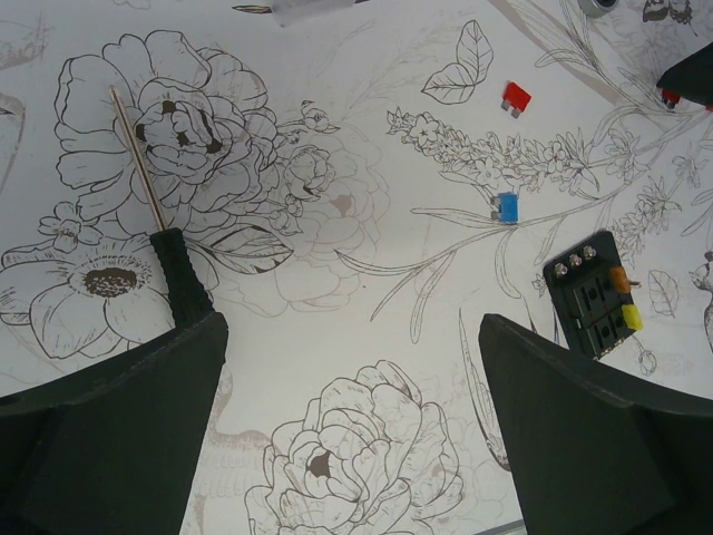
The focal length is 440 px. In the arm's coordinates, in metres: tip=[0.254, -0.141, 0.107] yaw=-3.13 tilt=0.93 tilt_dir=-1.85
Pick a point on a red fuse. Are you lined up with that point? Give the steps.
Red fuse: pixel (516, 97)
Going straight down, the gripper lands at: (280, 301)
Error right in the picture ≈ 0.162 m
Error up in the picture ≈ 0.136 m
Picture right, in the arm's axes = (cos(yaw), sin(yaw)) = (cos(-3.13), sin(-3.13)) = (-1.000, -0.012)
Picture up, in the arm's axes = (-sin(yaw), cos(yaw)) = (0.012, -1.000)
Move = error right * picture right + error up * picture up = 0.162 * (-1.000, -0.012) + 0.136 * (0.012, -1.000) = (-0.160, -0.138) m
Target = tip + move = (0.254, -0.141) + (-0.160, -0.138) = (0.094, -0.279) m
Distance to move = sqrt((-0.160)^2 + (-0.138)^2) = 0.211 m
Lined up (within 0.02 m)? 0.211 >= 0.02, so no
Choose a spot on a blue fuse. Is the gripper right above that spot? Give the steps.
Blue fuse: pixel (506, 201)
Going straight down, the gripper lands at: (280, 301)
Error right in the picture ≈ 0.155 m
Error up in the picture ≈ 0.064 m
Picture right, in the arm's axes = (cos(yaw), sin(yaw)) = (cos(-3.13), sin(-3.13)) = (-1.000, -0.012)
Picture up, in the arm's axes = (-sin(yaw), cos(yaw)) = (0.012, -1.000)
Move = error right * picture right + error up * picture up = 0.155 * (-1.000, -0.012) + 0.064 * (0.012, -1.000) = (-0.154, -0.066) m
Target = tip + move = (0.254, -0.141) + (-0.154, -0.066) = (0.100, -0.207) m
Distance to move = sqrt((-0.154)^2 + (-0.066)^2) = 0.168 m
Lined up (within 0.02 m)? 0.168 >= 0.02, so no
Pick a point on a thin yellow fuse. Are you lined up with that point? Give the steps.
Thin yellow fuse: pixel (632, 318)
Going straight down, the gripper lands at: (280, 301)
Error right in the picture ≈ 0.249 m
Error up in the picture ≈ -0.017 m
Picture right, in the arm's axes = (cos(yaw), sin(yaw)) = (cos(-3.13), sin(-3.13)) = (-1.000, -0.012)
Picture up, in the arm's axes = (-sin(yaw), cos(yaw)) = (0.012, -1.000)
Move = error right * picture right + error up * picture up = 0.249 * (-1.000, -0.012) + (-0.017) * (0.012, -1.000) = (-0.249, 0.014) m
Target = tip + move = (0.254, -0.141) + (-0.249, 0.014) = (0.005, -0.127) m
Distance to move = sqrt((-0.249)^2 + 0.014^2) = 0.249 m
Lined up (within 0.02 m)? 0.249 >= 0.02, so no
